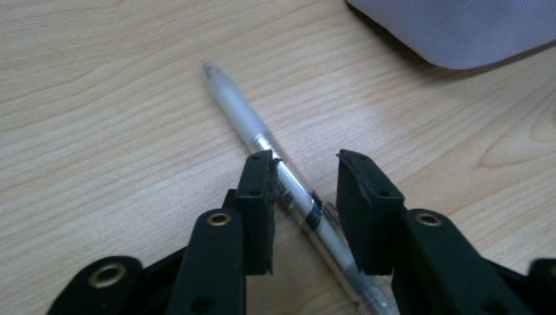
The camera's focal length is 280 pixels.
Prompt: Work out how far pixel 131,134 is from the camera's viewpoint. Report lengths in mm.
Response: About 127 millimetres.

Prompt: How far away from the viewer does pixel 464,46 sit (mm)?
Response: Estimated at 118 millimetres.

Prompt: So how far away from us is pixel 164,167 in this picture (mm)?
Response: It's roughly 120 millimetres from the lens.

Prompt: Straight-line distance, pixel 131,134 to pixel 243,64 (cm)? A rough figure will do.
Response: I'd say 6 centimetres.

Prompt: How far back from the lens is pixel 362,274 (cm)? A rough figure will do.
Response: Approximately 8 centimetres.

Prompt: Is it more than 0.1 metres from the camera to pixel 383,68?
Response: yes

